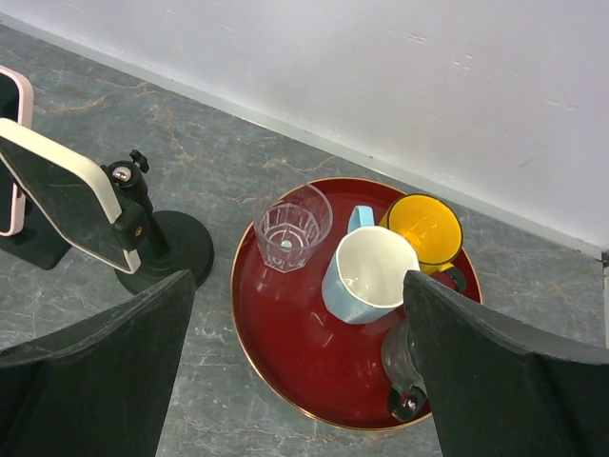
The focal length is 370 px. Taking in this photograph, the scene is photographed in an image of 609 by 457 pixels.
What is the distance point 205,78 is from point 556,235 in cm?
57.6

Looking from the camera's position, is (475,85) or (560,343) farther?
(475,85)

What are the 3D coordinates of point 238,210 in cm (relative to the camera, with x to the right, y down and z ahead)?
(-8.4, -2.4, 48.3)

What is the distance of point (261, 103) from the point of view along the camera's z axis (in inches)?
21.99

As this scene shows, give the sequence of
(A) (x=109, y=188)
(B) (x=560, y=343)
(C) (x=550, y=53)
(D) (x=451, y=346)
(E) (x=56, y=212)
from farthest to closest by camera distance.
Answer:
1. (C) (x=550, y=53)
2. (E) (x=56, y=212)
3. (A) (x=109, y=188)
4. (D) (x=451, y=346)
5. (B) (x=560, y=343)

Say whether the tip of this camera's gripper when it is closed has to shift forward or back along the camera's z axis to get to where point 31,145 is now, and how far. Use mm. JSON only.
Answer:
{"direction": "forward", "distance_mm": 60}

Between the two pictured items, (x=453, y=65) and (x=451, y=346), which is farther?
(x=453, y=65)

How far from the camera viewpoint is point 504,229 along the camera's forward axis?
0.534 meters

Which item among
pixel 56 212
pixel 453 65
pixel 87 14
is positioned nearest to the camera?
pixel 56 212

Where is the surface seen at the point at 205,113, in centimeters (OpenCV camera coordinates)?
(-14.4, -17.0, 54.6)

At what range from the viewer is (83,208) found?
0.809 feet

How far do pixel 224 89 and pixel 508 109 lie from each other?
1.279 ft

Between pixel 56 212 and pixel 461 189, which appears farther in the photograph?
pixel 461 189

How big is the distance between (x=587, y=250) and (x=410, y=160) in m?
0.298

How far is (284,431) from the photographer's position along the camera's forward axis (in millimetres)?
378

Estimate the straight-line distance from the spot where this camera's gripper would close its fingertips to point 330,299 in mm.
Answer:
244

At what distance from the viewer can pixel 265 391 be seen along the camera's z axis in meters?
0.392

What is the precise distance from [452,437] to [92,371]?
9.5 cm

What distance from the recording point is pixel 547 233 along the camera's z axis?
54.7cm

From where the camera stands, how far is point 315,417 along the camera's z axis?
366mm

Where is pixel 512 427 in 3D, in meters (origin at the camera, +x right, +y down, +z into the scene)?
(0.042, 0.040, 0.074)

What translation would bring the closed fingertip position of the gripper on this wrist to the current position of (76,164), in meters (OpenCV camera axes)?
(-0.127, -0.058, 0.060)

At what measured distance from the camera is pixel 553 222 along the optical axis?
0.547 meters

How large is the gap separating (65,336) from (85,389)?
0.052 ft

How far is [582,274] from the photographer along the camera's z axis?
52.1 centimetres

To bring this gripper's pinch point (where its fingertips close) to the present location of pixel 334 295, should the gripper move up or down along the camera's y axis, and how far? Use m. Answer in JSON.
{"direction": "down", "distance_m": 0.045}

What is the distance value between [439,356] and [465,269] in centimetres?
38.9
